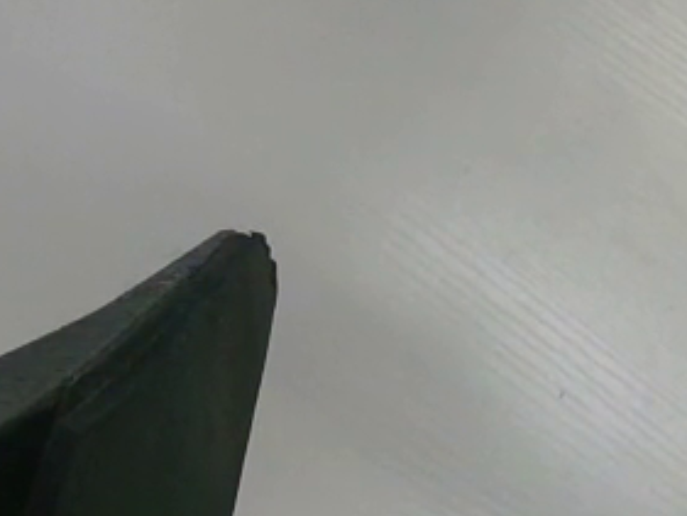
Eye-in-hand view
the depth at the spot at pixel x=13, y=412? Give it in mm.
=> 86 mm
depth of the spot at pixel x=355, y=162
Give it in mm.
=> 355 mm
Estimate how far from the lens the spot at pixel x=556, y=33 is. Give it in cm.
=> 35.4 cm
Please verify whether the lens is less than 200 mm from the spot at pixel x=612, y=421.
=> Nope
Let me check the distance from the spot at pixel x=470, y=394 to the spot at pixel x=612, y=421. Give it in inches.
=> 2.1 in
